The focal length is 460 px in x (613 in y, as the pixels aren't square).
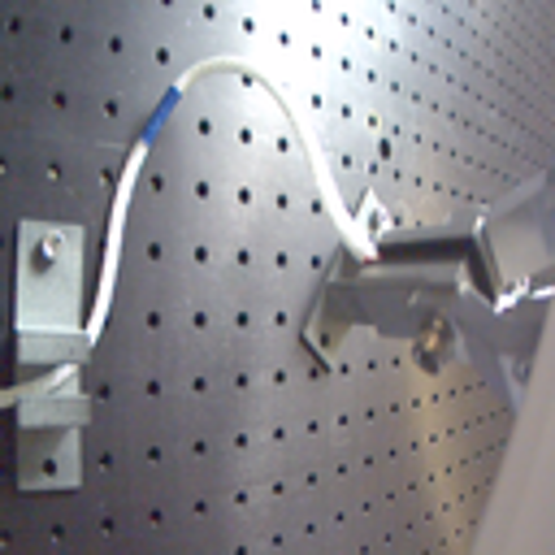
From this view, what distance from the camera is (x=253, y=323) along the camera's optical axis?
24.7 centimetres

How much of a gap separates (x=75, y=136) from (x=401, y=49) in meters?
0.240

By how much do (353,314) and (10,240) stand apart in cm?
19.4

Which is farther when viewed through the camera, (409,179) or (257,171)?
(409,179)

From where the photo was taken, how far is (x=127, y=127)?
205 mm

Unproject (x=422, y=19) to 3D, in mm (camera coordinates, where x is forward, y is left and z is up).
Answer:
(338, -116, 161)

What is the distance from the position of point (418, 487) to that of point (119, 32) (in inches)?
12.31

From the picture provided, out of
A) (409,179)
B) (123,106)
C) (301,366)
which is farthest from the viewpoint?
(409,179)

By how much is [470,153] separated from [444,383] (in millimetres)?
154

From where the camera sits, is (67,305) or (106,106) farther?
(106,106)

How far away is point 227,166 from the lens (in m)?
0.237

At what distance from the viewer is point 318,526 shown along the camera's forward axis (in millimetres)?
274

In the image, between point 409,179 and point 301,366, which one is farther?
point 409,179

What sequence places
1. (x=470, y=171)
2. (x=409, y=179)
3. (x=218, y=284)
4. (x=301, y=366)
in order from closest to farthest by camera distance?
1. (x=218, y=284)
2. (x=301, y=366)
3. (x=409, y=179)
4. (x=470, y=171)

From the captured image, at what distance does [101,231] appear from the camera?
19.8cm

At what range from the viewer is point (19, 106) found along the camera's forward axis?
174 mm

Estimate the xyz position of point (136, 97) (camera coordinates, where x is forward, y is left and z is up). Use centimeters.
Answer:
(20.7, 7.0, 6.7)

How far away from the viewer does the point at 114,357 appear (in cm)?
20.2

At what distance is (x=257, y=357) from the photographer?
0.815 ft

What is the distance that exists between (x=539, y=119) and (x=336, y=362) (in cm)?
38.9

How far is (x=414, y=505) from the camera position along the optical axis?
13.02 inches

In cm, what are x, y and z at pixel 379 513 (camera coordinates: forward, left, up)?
(30.7, -7.0, -12.6)

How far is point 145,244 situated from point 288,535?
154mm
